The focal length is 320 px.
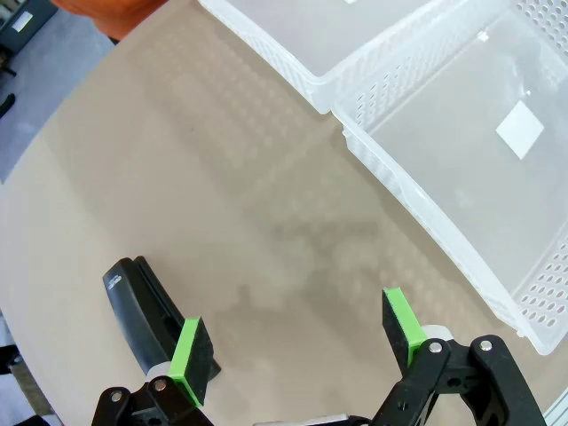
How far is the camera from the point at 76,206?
0.259 m

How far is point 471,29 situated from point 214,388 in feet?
1.342

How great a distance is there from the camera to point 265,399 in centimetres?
23.1

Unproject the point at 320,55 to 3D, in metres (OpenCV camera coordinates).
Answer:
(0.041, -0.155, 0.274)

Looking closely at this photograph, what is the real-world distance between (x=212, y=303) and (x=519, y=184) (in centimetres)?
29.4

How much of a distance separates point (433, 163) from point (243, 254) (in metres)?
0.177

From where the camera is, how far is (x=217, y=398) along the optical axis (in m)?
0.231

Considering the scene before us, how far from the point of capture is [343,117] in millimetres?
189

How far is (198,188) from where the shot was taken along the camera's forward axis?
0.850 ft

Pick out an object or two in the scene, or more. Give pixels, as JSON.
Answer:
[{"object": "stapler", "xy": [141, 306]}]

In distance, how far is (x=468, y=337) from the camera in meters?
0.226

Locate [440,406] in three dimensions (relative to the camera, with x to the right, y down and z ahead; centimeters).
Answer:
(14.1, 16.1, 22.1)

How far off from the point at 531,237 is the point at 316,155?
21.2 cm

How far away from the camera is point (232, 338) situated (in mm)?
239

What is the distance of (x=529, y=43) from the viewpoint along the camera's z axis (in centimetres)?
23.7
